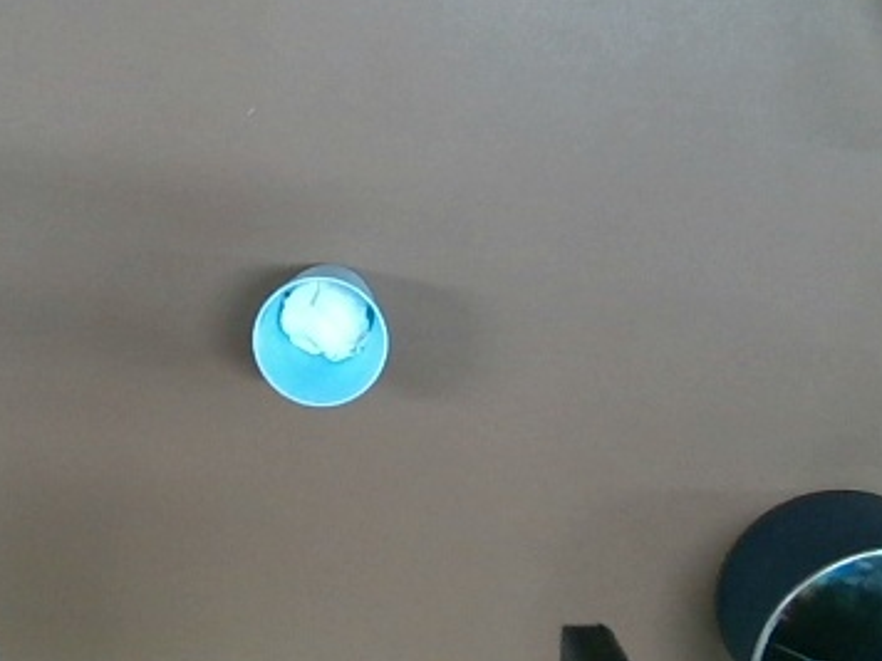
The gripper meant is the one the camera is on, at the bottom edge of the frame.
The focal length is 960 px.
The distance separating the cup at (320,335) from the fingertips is 43.7 cm.
